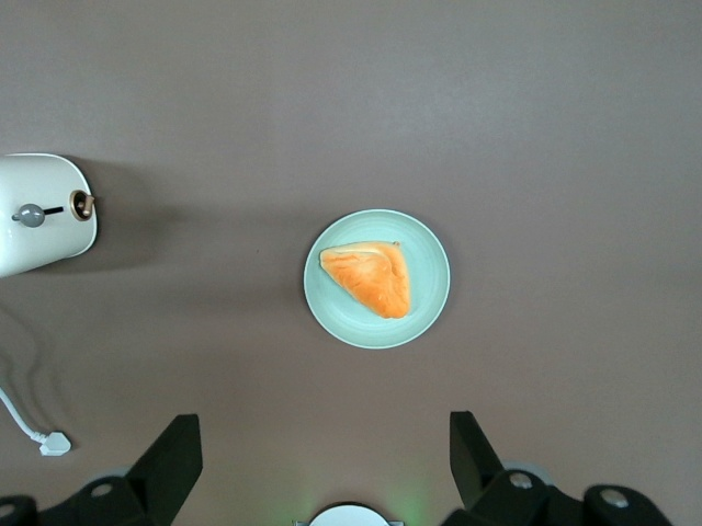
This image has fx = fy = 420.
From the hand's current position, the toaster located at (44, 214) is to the left.
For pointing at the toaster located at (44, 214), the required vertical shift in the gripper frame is up.
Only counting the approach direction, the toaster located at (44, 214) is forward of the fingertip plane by 28.7 centimeters.
